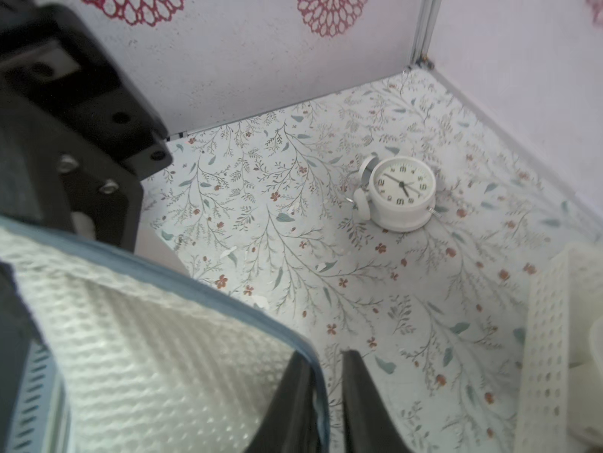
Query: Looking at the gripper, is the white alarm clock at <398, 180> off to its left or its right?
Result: Should be right.
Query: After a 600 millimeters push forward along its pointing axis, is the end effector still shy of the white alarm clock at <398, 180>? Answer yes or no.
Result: no
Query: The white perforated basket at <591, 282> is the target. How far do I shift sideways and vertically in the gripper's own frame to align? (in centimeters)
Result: Shift 33.1 centimeters to the right and 11.7 centimeters down.
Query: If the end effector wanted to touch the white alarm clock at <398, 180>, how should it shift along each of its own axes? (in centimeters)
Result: Using the gripper's own axes, the move from the fingertips to the white alarm clock at <398, 180> is 11.5 centimeters to the right, 4.0 centimeters down and 33.8 centimeters forward.
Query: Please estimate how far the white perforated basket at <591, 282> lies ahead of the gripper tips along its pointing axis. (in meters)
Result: 0.192 meters ahead.
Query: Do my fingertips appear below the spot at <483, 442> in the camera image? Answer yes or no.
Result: No.
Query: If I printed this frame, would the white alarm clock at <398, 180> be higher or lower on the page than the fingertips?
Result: In the frame, the white alarm clock at <398, 180> appears higher than the fingertips.
